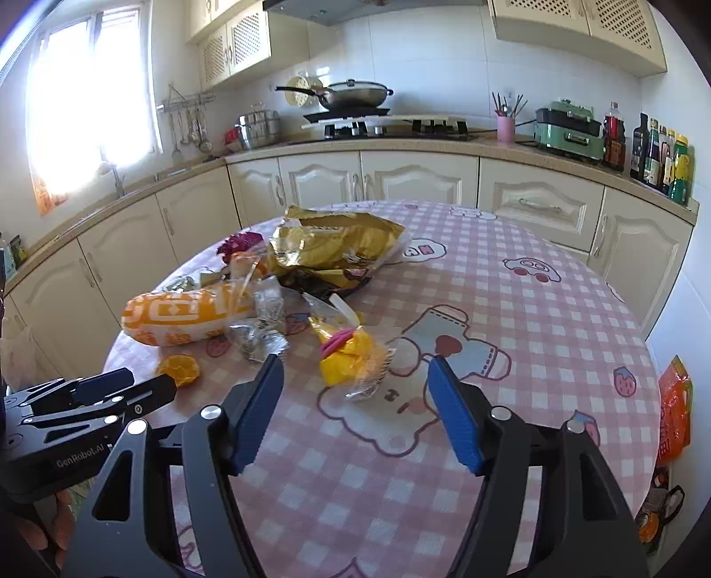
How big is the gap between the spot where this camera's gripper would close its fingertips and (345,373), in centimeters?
2.2

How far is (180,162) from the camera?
1448 millimetres

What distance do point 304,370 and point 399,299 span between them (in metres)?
0.105

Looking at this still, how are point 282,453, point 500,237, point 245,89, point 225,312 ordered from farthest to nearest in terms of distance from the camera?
point 245,89, point 500,237, point 225,312, point 282,453

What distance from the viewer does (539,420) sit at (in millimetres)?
124

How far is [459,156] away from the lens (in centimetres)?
70.7

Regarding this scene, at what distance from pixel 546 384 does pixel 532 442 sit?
0.361 ft

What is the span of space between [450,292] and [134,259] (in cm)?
128.6

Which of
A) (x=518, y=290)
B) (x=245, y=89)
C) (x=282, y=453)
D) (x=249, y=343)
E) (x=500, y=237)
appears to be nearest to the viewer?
(x=282, y=453)

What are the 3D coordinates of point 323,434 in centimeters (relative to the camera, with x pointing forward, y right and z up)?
(14.0, -1.8, -8.2)

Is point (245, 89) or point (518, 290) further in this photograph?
point (245, 89)

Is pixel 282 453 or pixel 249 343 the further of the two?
pixel 249 343

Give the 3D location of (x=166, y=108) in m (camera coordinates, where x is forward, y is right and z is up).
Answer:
(1.197, -1.251, 1.202)

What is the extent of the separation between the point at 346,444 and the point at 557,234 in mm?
847

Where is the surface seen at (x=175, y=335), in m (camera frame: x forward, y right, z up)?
(0.189, -0.148, -0.038)

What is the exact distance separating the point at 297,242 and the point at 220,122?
6.653 feet

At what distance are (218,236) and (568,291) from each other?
4.899 feet

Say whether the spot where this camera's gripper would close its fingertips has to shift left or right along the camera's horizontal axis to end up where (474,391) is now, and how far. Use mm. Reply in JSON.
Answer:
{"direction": "right", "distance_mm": 42}

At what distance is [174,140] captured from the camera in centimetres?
135.5

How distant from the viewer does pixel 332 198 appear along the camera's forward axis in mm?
1037

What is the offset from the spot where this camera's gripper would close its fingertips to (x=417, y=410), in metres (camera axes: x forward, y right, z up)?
(0.019, 0.036, -0.035)

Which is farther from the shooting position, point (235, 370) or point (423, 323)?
point (423, 323)

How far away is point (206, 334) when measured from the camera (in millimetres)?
200

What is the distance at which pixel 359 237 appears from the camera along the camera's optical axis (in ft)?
0.728

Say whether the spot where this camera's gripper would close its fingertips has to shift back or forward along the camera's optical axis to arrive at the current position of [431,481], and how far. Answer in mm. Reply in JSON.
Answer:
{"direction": "back", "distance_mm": 19}

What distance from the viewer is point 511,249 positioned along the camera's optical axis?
295mm

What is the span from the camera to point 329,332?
0.597 ft
